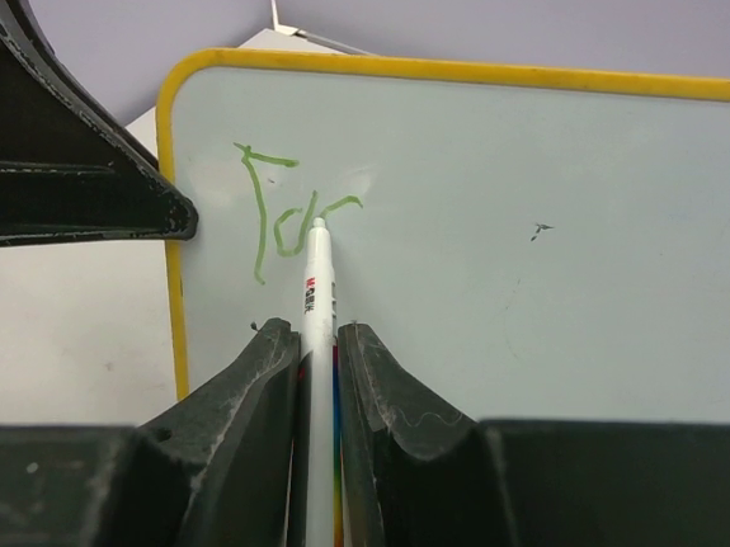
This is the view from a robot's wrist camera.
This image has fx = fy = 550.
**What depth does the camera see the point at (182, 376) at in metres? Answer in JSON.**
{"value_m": 0.236}

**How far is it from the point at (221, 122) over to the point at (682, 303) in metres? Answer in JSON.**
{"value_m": 0.168}

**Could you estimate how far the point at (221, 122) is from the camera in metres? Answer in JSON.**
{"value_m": 0.192}

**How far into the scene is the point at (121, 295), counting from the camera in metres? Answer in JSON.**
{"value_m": 0.445}

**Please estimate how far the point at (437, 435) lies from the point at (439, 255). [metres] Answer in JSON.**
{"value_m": 0.128}

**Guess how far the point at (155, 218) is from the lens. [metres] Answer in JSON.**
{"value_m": 0.197}

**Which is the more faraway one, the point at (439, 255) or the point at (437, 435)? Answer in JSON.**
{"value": "point at (439, 255)"}

